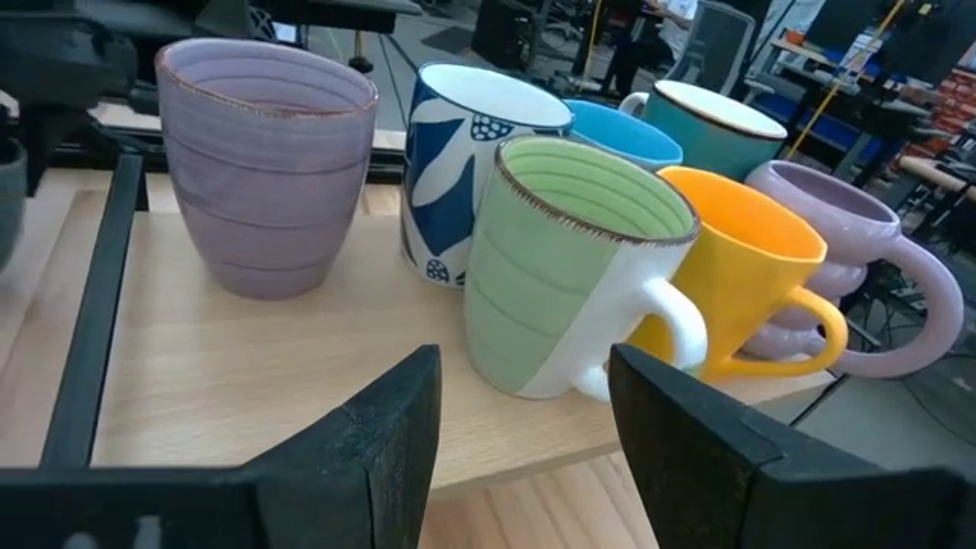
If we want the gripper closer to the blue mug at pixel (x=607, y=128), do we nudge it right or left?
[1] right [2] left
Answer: [1]
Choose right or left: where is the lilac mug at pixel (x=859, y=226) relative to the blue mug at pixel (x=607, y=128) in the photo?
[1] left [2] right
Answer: [2]
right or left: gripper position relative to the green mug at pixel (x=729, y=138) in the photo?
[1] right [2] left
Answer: [2]
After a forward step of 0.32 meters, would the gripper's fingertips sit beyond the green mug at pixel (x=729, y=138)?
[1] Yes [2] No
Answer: [1]
